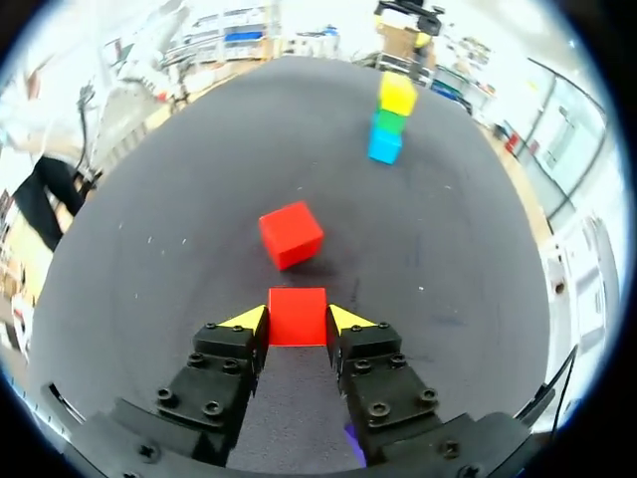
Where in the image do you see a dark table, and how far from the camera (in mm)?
(140, 289), 124 mm

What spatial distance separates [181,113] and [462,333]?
18.84 inches

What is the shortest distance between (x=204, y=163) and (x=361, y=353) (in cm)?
22.2

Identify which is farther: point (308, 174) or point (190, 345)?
point (308, 174)

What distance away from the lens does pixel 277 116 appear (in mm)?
267

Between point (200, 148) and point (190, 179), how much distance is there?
0.183ft

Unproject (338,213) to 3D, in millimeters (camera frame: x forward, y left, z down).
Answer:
(177, -29, -16)

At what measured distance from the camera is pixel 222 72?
2443mm

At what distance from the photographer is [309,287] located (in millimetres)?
141

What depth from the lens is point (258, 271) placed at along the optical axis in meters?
0.14

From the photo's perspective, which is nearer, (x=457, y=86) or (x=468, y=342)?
(x=468, y=342)

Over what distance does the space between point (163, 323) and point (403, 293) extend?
0.584 feet

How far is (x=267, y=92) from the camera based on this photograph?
322 mm

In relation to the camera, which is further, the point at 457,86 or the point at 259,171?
the point at 457,86

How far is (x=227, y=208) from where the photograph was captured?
6.75 inches

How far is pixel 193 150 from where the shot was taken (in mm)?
215

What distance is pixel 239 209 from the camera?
17.2 centimetres

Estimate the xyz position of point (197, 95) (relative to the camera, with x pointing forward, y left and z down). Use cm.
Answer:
(221.3, 151.1, -193.0)
